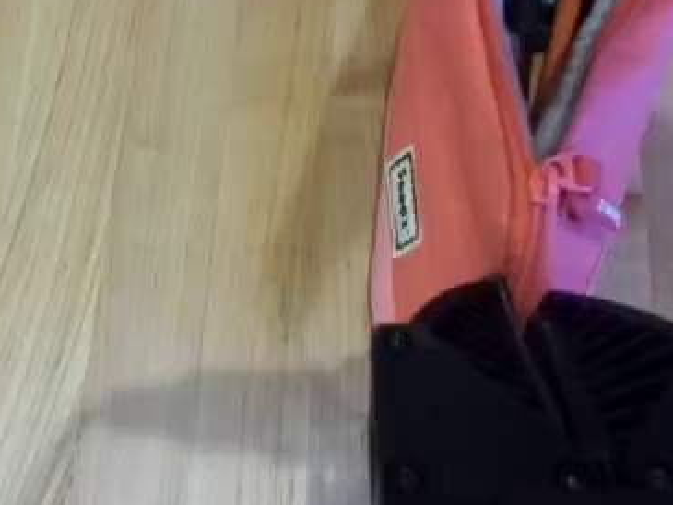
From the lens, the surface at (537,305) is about 17.9 cm away.
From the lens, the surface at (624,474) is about 12.7 cm away.
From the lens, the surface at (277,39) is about 31.4 cm away.
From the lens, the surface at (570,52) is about 21.5 cm away.
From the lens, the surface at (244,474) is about 25.9 cm away.
